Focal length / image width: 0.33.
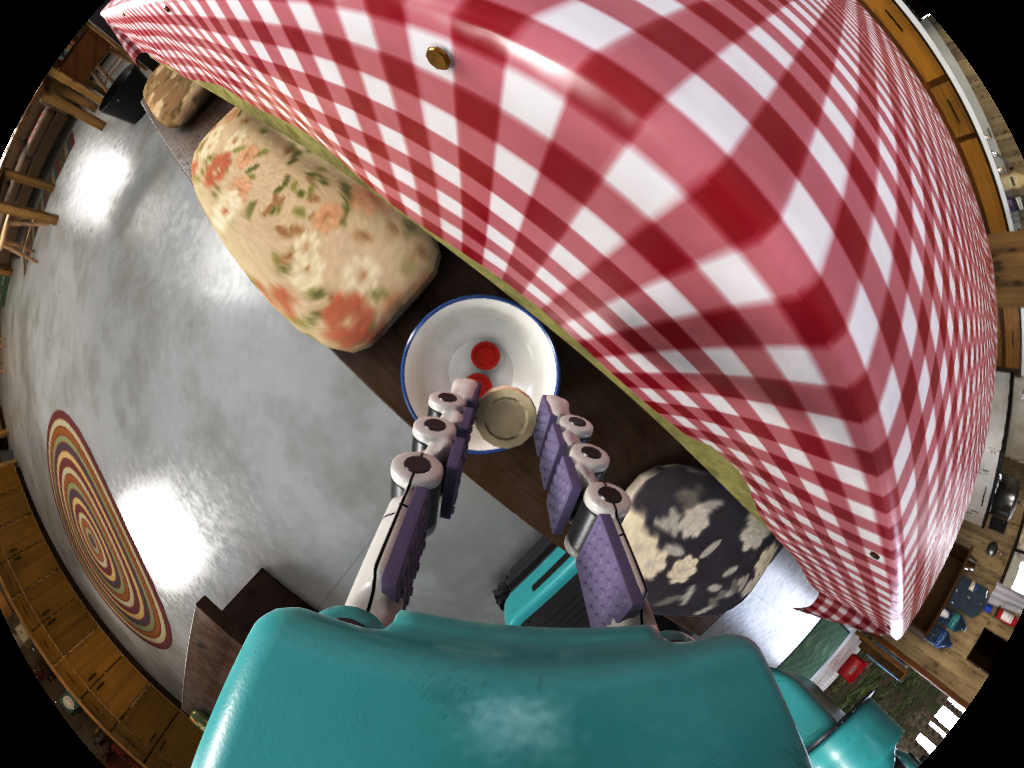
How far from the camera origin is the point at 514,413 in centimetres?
16.4

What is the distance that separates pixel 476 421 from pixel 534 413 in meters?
0.028

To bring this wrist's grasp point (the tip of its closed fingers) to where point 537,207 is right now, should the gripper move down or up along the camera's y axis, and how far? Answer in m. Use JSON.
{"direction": "up", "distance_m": 0.093}

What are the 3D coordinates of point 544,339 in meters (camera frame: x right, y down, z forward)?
(0.031, -0.042, 0.316)

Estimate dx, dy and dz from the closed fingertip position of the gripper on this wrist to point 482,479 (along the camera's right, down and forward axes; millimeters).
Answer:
(-32, 91, 228)

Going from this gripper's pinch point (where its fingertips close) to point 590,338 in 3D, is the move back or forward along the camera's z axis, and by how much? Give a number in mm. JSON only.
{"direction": "forward", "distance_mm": 89}

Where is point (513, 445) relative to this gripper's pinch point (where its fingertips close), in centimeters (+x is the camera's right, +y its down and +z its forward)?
(0.3, 1.1, 1.6)

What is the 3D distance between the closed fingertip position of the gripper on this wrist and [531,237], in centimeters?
9.4

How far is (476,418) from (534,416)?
0.093ft

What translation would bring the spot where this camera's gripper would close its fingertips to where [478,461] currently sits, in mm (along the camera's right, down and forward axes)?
(-36, 69, 225)

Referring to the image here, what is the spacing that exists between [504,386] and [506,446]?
3.0 centimetres

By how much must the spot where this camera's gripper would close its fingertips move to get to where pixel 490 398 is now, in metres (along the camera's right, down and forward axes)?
(-0.008, -0.012, 0.013)

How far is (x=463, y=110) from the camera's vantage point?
3.59 inches

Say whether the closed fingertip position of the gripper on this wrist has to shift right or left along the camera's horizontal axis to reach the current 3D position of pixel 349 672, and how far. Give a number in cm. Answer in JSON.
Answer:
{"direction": "left", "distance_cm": 1.7}

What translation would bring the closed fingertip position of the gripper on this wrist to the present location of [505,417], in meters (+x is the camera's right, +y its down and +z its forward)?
(-0.001, -0.003, 0.016)

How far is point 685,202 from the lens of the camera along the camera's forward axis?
0.071m

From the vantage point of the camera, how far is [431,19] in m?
0.052

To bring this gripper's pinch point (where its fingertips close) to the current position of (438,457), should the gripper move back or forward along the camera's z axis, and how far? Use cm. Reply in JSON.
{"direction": "back", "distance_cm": 4.8}

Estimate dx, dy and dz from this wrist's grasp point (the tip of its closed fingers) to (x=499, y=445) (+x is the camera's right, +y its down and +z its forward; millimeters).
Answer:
(-4, 11, 15)

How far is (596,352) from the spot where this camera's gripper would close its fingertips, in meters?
0.135
